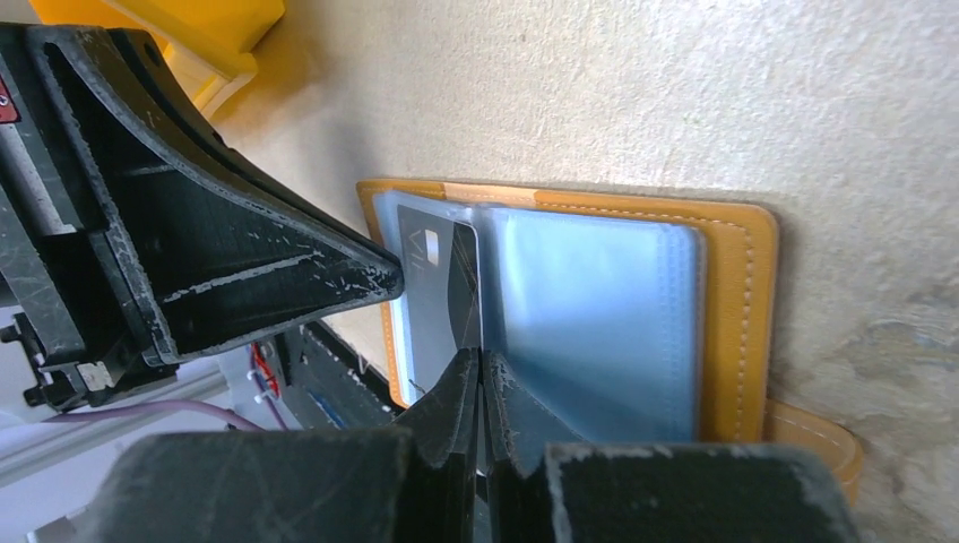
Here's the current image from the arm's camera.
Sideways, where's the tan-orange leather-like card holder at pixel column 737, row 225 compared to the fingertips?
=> 4.9 cm to the right, roughly.
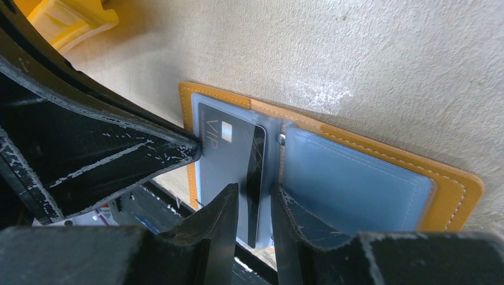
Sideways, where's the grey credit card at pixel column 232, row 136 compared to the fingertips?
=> 1.2 cm to the left, roughly.
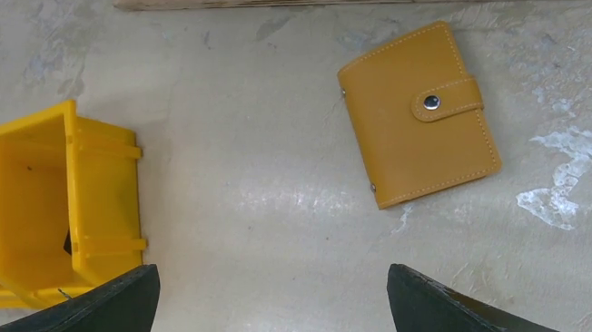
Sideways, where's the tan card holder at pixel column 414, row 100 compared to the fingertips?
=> 9.0 cm to the right, roughly.
